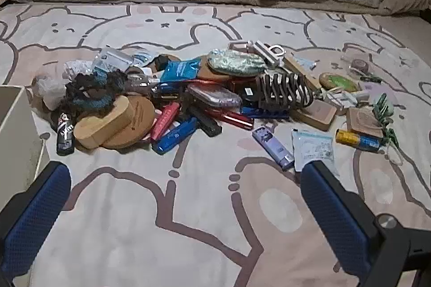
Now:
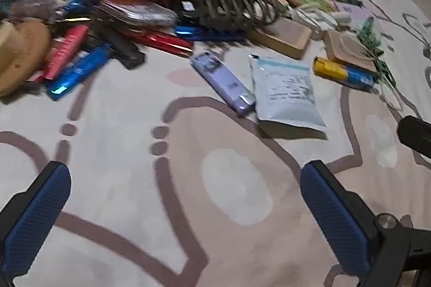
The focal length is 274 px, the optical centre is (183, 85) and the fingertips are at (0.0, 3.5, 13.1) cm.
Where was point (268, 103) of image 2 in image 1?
[302, 161]
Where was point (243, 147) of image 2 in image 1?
[285, 188]
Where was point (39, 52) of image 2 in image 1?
[148, 120]
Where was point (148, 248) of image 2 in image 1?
[228, 243]
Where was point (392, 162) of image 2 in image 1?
[388, 200]
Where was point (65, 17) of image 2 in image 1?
[160, 94]
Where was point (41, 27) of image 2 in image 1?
[147, 102]
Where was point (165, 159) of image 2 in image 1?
[238, 193]
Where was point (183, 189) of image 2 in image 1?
[249, 211]
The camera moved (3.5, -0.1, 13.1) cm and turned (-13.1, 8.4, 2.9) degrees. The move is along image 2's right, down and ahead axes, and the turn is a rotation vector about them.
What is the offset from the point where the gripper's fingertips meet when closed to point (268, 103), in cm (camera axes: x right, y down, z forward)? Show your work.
Match in image 1: (302, 161)
Lens distortion: too large to triangulate
Estimated depth ≈ 23.3 cm
Right of the camera ≈ 7.5 cm
Down from the camera ≈ 1.6 cm
Offset = (right, down, depth) − fingertips = (7.5, 1.6, 23.3) − (0.0, 3.5, 13.1) = (7.5, -1.9, 10.2) cm
Would the fingertips close on that exact spot? no
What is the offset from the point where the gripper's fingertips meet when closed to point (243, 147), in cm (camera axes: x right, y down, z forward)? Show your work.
Match in image 1: (285, 188)
Lens distortion: too large to triangulate
Estimated depth ≈ 20.6 cm
Right of the camera ≈ 4.7 cm
Down from the camera ≈ 4.8 cm
Offset = (right, down, depth) − fingertips = (4.7, 4.8, 20.6) − (0.0, 3.5, 13.1) = (4.7, 1.3, 7.5) cm
Would the fingertips close on that exact spot? no
